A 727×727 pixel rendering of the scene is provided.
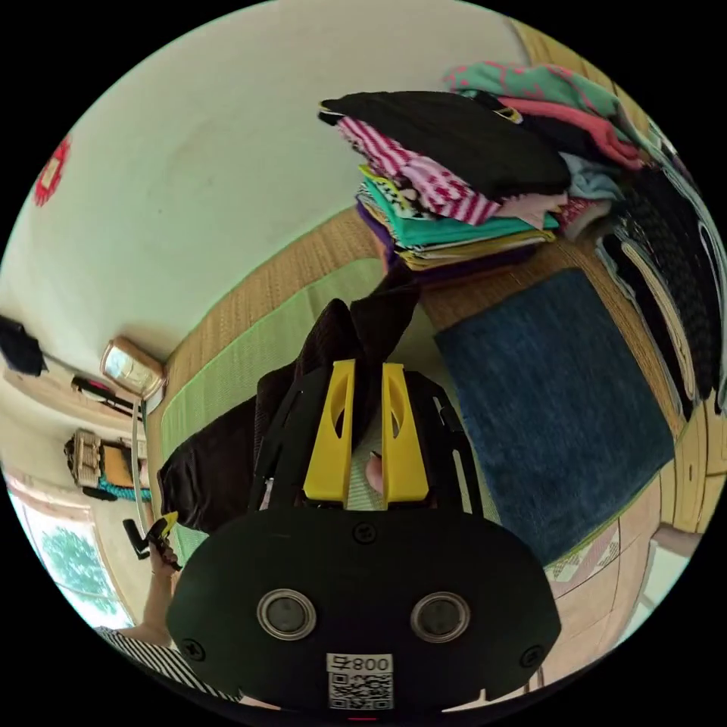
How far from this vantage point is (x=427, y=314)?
34.9cm

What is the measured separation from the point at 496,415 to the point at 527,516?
0.145 m

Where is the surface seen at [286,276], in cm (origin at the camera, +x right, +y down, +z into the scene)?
(-21.5, -25.8, 52.3)

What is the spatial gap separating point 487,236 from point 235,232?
633 millimetres

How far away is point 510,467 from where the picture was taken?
8.39 inches

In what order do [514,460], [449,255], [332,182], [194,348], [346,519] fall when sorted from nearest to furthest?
[346,519]
[514,460]
[449,255]
[332,182]
[194,348]

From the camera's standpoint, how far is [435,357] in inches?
12.60

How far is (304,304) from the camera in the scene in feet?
1.514

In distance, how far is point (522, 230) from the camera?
244 millimetres

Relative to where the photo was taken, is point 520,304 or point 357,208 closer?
point 520,304

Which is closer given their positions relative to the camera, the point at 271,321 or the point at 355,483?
the point at 355,483

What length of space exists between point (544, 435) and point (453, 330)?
184mm

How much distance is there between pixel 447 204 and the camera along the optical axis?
0.181m

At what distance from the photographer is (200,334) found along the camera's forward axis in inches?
25.20

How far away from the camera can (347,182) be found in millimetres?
449

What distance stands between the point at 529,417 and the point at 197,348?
920 mm

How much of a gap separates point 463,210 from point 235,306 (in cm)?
66.0

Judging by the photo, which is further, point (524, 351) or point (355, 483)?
point (355, 483)

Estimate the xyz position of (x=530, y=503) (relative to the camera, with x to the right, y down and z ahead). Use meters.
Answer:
(0.209, 0.167, 0.187)

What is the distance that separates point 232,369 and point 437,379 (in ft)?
1.666

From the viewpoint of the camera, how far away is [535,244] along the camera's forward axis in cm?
27.2

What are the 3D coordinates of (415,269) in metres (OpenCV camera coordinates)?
(0.081, -0.162, 0.313)

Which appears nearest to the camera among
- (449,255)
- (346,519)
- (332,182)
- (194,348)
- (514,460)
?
(346,519)
